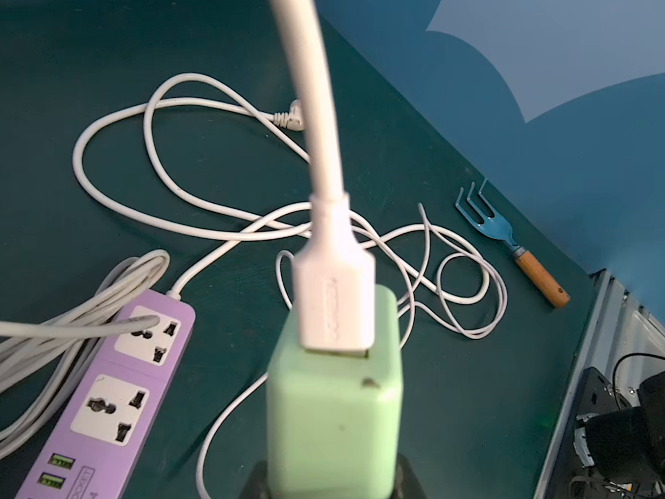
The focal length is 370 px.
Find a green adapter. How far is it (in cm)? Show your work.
Pixel: (334, 396)
Endpoints: (267, 405), (400, 405)
Apparent size = 400 - 267 = 133 px
Actual size ≈ 2.5 cm
Distance from the camera = focal length * actual size / apparent size = 370 * 2.5 / 133 = 7.0 cm
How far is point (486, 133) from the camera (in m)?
0.595
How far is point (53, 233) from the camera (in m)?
0.293
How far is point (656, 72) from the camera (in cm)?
45.6
